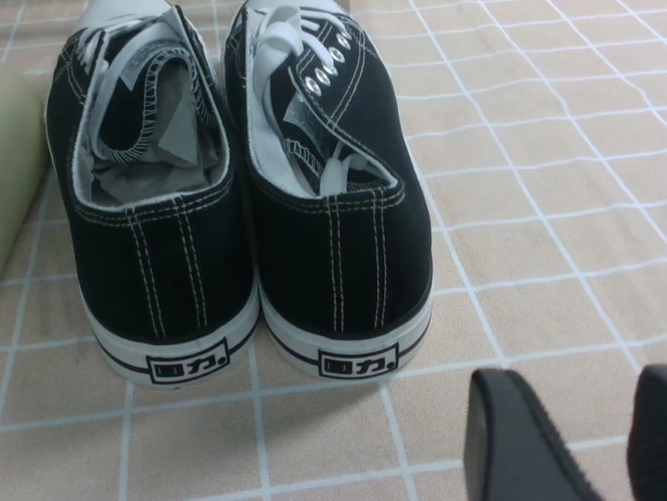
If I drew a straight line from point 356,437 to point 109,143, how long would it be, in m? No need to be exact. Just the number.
0.15

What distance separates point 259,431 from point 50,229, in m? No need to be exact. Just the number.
0.16

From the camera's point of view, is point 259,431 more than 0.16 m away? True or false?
True

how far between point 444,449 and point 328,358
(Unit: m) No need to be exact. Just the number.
0.05

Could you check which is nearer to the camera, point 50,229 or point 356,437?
point 356,437

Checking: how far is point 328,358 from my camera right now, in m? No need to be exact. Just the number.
0.26

